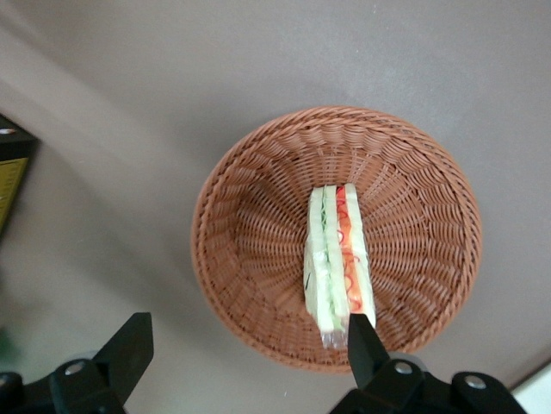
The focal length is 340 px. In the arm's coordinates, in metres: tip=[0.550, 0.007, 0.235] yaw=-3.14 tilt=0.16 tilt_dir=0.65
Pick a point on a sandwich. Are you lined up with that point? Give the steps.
Sandwich: pixel (337, 260)
Going straight down, the gripper lands at: (290, 206)
Offset right in the picture ~ 0.050 m
Offset up in the picture ~ -0.030 m
Picture right, in the arm's axes = (cos(yaw), sin(yaw)) = (cos(-3.14), sin(-3.14)) = (-1.000, -0.002)
Picture up, in the arm's axes = (-sin(yaw), cos(yaw)) = (0.002, -1.000)
Move = offset right * picture right + offset up * picture up = 0.050 * (-1.000, -0.002) + (-0.030) * (0.002, -1.000) = (-0.050, 0.030) m
New position = tip + move = (0.550, 0.007) + (-0.050, 0.030) = (0.500, 0.037) m
Distance to move = sqrt((-0.050)**2 + 0.030**2) = 0.058 m
Lined up (within 0.02 m)? 0.058 >= 0.02, so no
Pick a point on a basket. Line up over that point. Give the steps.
Basket: pixel (250, 216)
Going straight down, the gripper lands at: (290, 206)
Offset right in the picture ~ -0.046 m
Offset up in the picture ~ -0.013 m
Picture right, in the arm's axes = (cos(yaw), sin(yaw)) = (cos(-3.14), sin(-3.14)) = (-1.000, -0.002)
Picture up, in the arm's axes = (-sin(yaw), cos(yaw)) = (0.002, -1.000)
Move = offset right * picture right + offset up * picture up = -0.046 * (-1.000, -0.002) + (-0.013) * (0.002, -1.000) = (0.046, 0.013) m
New position = tip + move = (0.550, 0.007) + (0.046, 0.013) = (0.596, 0.020) m
Distance to move = sqrt(0.046**2 + 0.013**2) = 0.048 m
Lined up before moving (within 0.02 m)? 0.048 >= 0.02, so no
